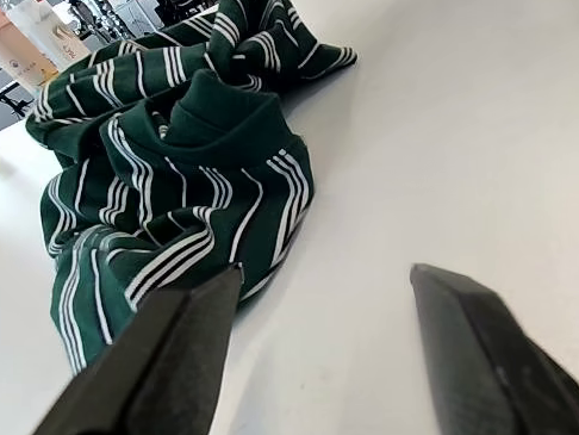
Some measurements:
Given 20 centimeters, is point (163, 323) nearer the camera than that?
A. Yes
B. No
A

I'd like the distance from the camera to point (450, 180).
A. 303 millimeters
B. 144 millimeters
B

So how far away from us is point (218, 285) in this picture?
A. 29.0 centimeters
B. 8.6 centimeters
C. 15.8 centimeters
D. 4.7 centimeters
B

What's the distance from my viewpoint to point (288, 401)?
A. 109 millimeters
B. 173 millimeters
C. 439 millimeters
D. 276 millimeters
A

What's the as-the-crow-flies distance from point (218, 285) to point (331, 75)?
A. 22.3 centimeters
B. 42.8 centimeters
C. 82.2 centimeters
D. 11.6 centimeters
A

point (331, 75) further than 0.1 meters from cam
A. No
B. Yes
B

